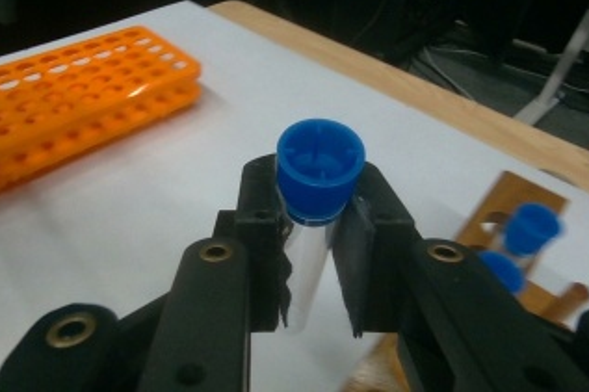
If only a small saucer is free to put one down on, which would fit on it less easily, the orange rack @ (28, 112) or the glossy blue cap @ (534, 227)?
the orange rack

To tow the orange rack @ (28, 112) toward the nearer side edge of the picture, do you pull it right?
no

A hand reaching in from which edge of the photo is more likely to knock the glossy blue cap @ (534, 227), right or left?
right

